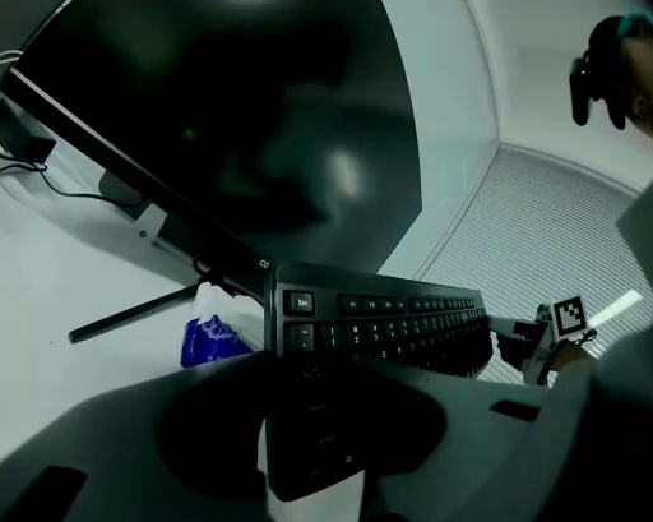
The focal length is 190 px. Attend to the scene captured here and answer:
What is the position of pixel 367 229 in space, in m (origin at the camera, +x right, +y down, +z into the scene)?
(0.077, -0.059, 0.353)

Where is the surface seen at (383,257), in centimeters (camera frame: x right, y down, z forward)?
(14.1, -0.9, 47.3)

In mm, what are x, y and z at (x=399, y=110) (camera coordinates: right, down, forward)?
(122, -235, 253)

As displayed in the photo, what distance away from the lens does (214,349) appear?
0.143m

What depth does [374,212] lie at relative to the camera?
0.342 meters

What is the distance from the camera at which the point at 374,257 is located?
1.426 feet

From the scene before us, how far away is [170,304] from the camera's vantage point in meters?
0.182

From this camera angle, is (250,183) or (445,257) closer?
(250,183)

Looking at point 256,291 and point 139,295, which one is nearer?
point 139,295

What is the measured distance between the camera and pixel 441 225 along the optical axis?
0.870 metres

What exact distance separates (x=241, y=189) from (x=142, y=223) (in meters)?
0.219

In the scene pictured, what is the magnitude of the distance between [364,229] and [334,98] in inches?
8.42

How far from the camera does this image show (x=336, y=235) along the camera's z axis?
29.5 cm

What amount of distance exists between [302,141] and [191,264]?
11.25 inches

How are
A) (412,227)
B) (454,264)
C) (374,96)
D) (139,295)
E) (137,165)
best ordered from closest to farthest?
(137,165) → (139,295) → (374,96) → (412,227) → (454,264)

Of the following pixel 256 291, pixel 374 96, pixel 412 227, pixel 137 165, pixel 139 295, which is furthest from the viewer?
pixel 412 227

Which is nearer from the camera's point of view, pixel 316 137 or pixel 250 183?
pixel 250 183

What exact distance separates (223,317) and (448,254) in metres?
1.010

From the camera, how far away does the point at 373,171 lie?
281 millimetres

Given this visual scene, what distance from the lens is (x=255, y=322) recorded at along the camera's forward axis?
0.218 m

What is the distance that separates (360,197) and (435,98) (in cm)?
61.2

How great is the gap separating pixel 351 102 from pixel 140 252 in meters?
0.342

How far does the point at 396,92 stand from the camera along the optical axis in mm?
228
